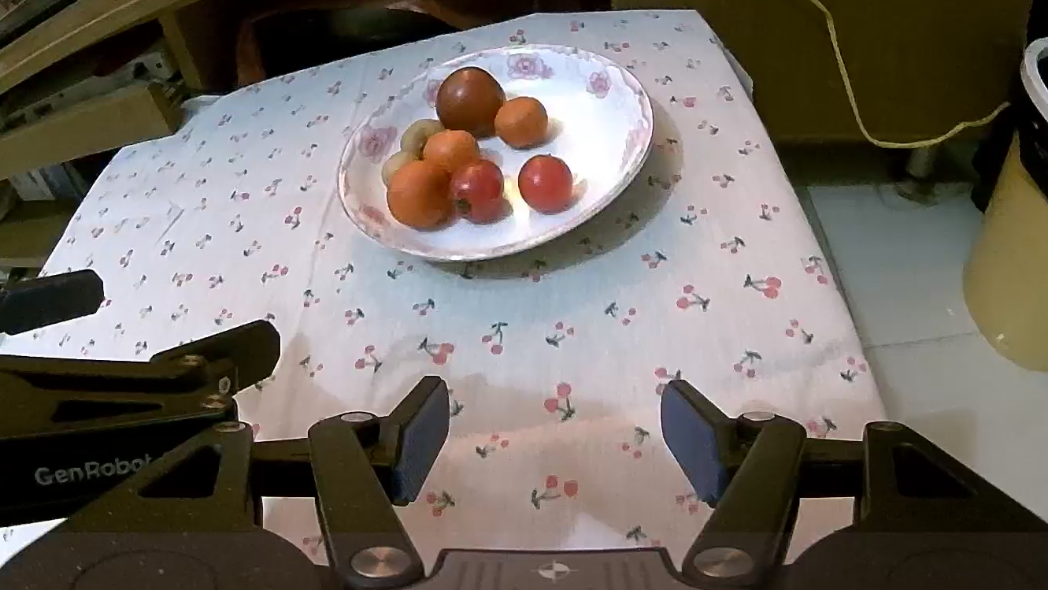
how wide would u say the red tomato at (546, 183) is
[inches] around 1.1 in
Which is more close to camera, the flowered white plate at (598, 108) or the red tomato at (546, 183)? the red tomato
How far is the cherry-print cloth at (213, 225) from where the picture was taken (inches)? around 14.0 in
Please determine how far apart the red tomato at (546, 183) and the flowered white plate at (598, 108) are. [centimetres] around 7.8 cm
